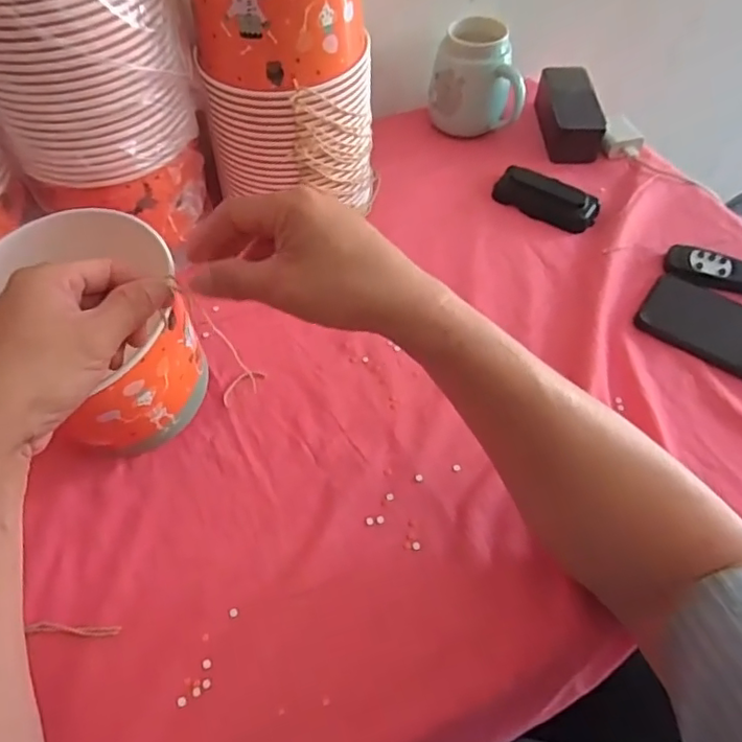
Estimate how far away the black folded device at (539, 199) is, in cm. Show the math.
Opposite edges: (497, 180), (596, 219)
Real size ≈ 11.5 cm
Size in pixels = √((596 - 497)² + (219 - 180)²) = 106 px
Focal length ≈ 600 px
Distance from the camera = focal length · real size / size in pixels = 600 · 11.5 / 106 = 65.1 cm
